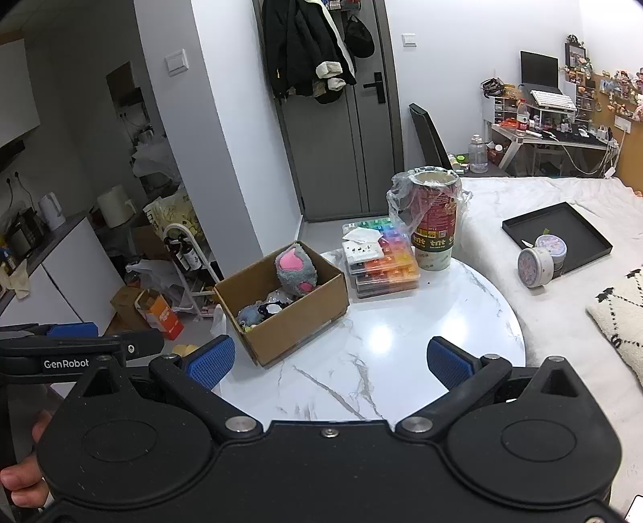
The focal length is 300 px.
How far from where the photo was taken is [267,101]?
5.148 feet

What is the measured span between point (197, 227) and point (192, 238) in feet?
0.185

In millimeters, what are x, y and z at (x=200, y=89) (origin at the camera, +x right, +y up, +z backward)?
(-472, 643, -884)

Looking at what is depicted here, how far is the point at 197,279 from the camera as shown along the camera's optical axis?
59.30 inches

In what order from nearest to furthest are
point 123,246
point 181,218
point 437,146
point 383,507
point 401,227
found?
point 383,507 < point 401,227 < point 181,218 < point 437,146 < point 123,246

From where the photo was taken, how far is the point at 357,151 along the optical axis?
6.357 feet

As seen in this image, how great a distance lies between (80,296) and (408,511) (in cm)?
200.8

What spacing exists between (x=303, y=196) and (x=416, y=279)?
174.0 cm

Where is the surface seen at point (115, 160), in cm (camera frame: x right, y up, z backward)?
(-163.5, 79.8, -175.4)

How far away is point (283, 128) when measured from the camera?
6.074 feet

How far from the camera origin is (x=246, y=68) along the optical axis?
3.987 feet

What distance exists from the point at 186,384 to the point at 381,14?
2019mm

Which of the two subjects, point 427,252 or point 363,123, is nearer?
point 427,252

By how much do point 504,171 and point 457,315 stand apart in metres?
1.498

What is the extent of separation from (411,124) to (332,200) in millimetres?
800

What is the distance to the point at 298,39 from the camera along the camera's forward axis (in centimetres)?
128.7

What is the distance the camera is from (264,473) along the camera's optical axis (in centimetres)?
4.2

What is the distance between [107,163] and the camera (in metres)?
1.750

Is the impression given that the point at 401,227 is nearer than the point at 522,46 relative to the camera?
Yes

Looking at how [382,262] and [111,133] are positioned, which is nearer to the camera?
[382,262]

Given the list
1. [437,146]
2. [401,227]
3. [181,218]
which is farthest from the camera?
[437,146]

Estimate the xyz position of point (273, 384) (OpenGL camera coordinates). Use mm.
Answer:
(-94, -199, -471)

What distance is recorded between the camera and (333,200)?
219.3cm
